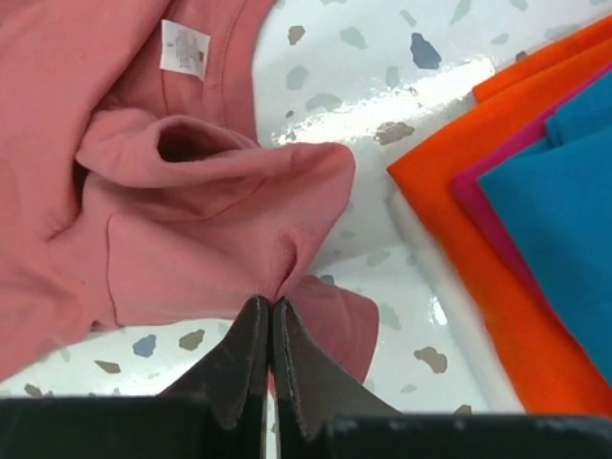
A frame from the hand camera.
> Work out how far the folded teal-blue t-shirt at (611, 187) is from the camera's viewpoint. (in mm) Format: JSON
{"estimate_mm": 185}
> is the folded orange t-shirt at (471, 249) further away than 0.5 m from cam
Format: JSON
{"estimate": false}
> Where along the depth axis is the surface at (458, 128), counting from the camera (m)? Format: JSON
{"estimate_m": 0.249}
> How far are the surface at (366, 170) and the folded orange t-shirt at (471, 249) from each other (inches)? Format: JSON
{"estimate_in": 3.1}
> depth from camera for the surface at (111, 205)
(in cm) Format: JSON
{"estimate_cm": 25.1}
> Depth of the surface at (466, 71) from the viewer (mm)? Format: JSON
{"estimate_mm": 275}
